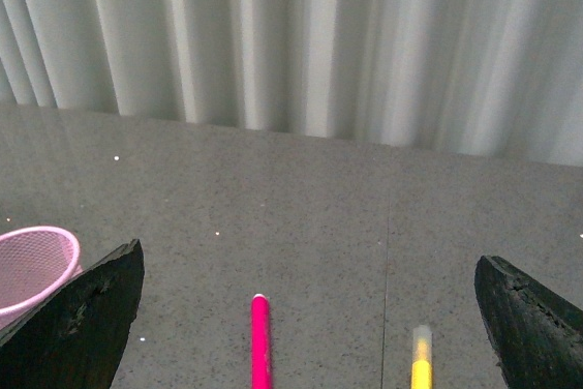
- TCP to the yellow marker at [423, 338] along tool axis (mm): 158
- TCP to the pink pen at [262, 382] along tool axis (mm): 118
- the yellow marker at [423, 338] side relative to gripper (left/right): right
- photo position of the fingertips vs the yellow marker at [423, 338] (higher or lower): higher
